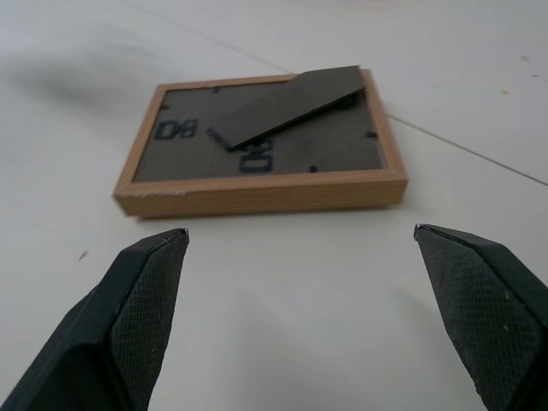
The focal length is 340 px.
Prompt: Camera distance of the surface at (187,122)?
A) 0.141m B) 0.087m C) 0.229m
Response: C)

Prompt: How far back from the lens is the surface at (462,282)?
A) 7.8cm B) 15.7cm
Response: A)

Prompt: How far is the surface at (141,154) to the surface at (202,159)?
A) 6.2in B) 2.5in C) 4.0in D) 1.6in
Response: D)

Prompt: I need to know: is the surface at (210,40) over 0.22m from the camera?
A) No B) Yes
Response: B)

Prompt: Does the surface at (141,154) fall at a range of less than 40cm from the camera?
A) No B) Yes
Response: B)

